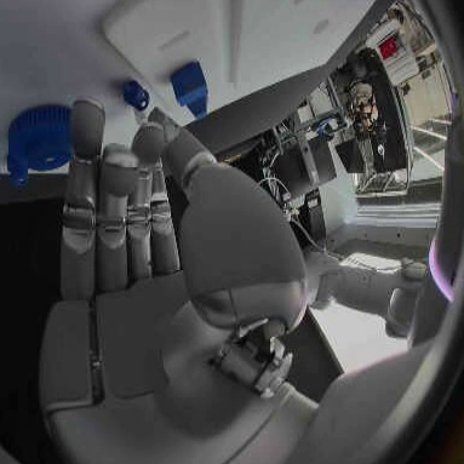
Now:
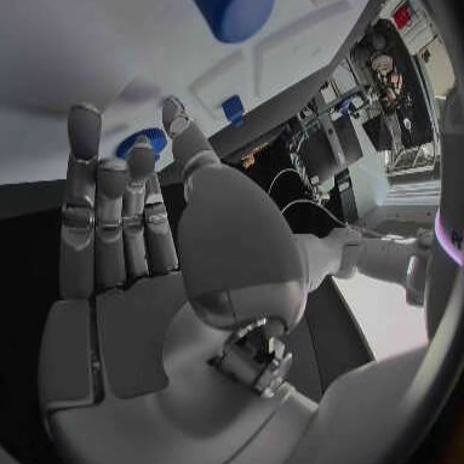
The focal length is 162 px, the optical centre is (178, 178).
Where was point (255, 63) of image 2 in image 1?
[228, 6]
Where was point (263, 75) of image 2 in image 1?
[242, 37]
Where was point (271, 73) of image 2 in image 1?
[255, 39]
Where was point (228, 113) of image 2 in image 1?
[179, 89]
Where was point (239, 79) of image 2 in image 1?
[197, 25]
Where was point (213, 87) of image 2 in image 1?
[144, 28]
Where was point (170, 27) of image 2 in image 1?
out of view
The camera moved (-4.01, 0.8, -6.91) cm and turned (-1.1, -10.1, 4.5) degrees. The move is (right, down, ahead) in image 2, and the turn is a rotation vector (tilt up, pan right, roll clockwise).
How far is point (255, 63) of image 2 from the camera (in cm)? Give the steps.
Same point in image 1: (228, 6)
Lens distortion: too large to triangulate
Estimated depth ≈ 13.1 cm
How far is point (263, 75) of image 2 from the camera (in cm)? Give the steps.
Same point in image 1: (242, 37)
Lens distortion: too large to triangulate
Estimated depth ≈ 14.7 cm
